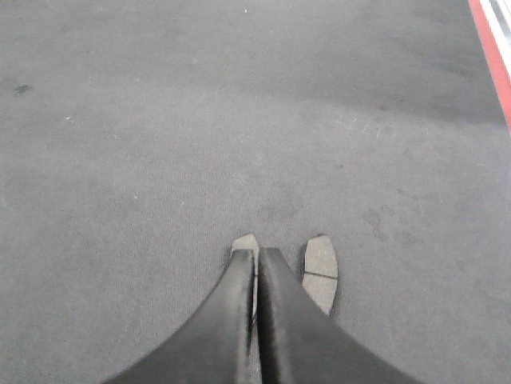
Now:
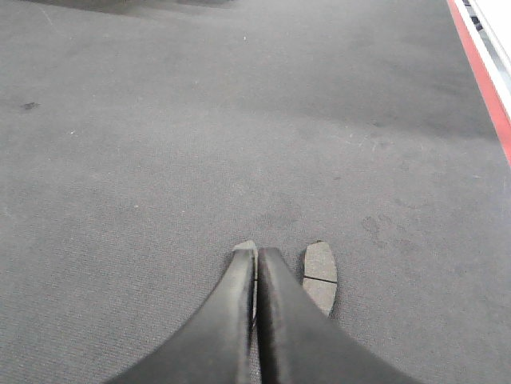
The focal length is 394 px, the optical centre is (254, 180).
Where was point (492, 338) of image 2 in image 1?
[490, 334]
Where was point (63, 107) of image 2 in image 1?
[58, 90]
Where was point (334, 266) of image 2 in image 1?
[334, 260]
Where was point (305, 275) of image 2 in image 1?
[305, 271]
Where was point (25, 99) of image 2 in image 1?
[19, 81]
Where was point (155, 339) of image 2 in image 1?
[156, 336]
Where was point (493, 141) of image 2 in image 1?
[500, 125]
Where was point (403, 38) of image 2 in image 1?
[411, 11]
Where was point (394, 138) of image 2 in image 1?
[398, 123]
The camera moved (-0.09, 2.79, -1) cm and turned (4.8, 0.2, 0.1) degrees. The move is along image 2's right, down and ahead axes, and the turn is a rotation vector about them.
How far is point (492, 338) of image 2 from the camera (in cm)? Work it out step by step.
In image 1: (490, 334)
Lens distortion: small
Corrected for the turn = (490, 334) rotated by (-4.8, -0.2, -0.1) degrees = (497, 373)
Parallax in y = 373 - 338 = 35 px
Pixels from centre = 373 - 180 = 193 px
Depth = (focal length × move down - pixels from centre × move ahead) / parallax = (394 × 2.79 - 193 × (-1)) / 35 = (1099.26 - (-193)) / 35 = 1292.26 / 35 = 36.9 cm
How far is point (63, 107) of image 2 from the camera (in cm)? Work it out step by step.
In image 1: (58, 90)
Lens distortion: small
Corrected for the turn = (58, 90) rotated by (-4.8, -0.2, -0.1) degrees = (59, 124)
Parallax in y = 124 - 107 = 17 px
Pixels from centre = 124 - 180 = -56 px
Depth = (focal length × move down - pixels from centre × move ahead) / parallax = (394 × 2.79 - (-56) × (-1)) / 17 = (1099.26 - 56) / 17 = 1043.26 / 17 = 61.4 cm
